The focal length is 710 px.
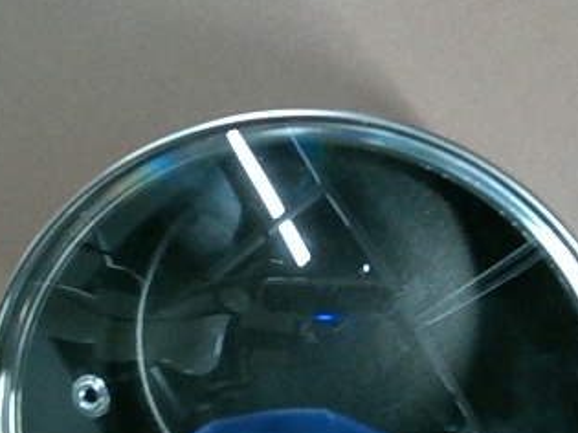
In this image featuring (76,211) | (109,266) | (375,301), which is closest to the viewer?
(76,211)

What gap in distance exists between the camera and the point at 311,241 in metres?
0.226

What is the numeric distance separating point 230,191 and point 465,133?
0.297 ft

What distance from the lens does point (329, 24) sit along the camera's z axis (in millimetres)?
250

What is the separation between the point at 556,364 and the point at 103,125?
0.173m

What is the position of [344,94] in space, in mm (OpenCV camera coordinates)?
(19, -42, 251)

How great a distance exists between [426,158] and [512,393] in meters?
0.083

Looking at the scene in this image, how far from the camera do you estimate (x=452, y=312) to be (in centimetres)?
21.8

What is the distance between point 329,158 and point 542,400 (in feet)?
0.313

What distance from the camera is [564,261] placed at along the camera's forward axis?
166 mm

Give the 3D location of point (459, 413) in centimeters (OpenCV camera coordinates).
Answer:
(5.4, 6.2, 21.7)

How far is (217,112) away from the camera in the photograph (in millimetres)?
257

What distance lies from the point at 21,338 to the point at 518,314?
137 millimetres

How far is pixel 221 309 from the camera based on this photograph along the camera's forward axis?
23.0 cm

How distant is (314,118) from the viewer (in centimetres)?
16.5

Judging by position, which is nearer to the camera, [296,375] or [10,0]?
[296,375]

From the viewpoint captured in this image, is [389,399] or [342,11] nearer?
[389,399]

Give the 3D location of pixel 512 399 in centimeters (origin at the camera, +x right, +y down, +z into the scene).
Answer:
(6.6, 5.4, 20.2)

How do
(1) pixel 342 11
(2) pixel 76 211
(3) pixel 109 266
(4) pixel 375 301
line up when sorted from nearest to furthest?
(2) pixel 76 211
(3) pixel 109 266
(4) pixel 375 301
(1) pixel 342 11

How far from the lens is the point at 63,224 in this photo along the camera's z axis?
0.583ft

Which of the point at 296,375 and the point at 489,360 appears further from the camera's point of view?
the point at 296,375

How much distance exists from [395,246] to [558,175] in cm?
6.9

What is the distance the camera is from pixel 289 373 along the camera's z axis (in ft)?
0.765
